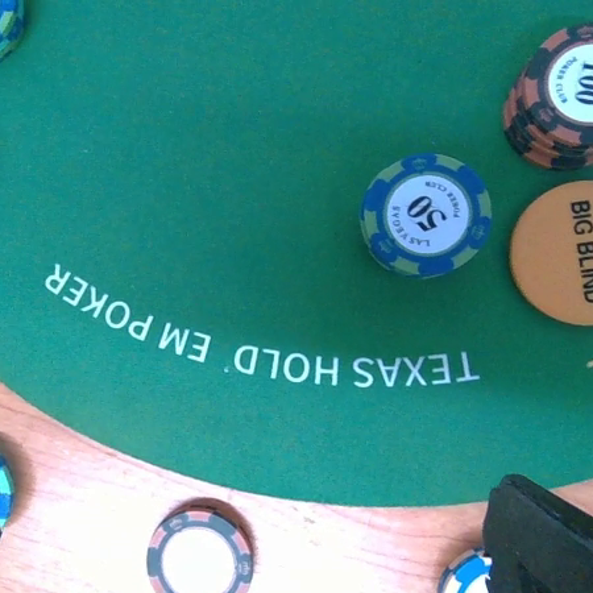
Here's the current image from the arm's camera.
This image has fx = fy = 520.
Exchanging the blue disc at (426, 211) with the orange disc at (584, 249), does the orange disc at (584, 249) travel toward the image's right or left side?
left
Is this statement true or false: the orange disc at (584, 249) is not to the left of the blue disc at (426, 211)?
true
